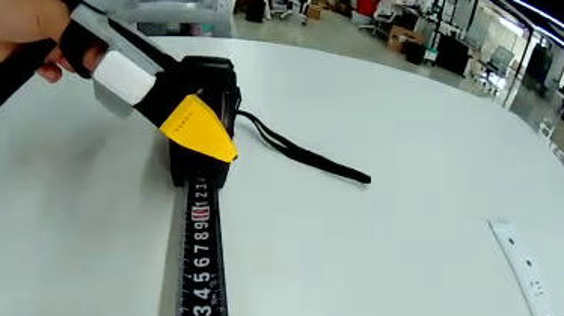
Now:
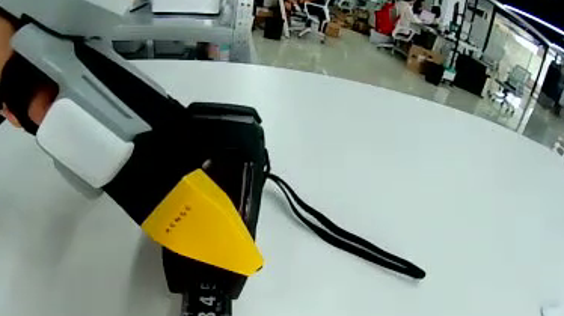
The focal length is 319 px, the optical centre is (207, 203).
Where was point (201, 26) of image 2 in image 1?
[184, 9]
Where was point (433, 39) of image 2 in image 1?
[415, 20]
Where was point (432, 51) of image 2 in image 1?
[413, 32]
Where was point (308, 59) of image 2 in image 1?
[289, 39]
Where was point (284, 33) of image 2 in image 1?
[265, 16]
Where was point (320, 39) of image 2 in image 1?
[301, 21]
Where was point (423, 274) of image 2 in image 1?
[368, 183]
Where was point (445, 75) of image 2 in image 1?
[427, 56]
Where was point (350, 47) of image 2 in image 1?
[331, 28]
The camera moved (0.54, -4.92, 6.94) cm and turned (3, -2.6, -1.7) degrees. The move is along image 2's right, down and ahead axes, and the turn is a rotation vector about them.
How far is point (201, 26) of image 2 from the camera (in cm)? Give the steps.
Same point in image 1: (184, 9)
Lens distortion: too large to triangulate
Depth ≈ 85.6 cm
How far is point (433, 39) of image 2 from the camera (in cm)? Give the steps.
Same point in image 1: (415, 20)
Lens distortion: too large to triangulate
Depth ≈ 324.1 cm
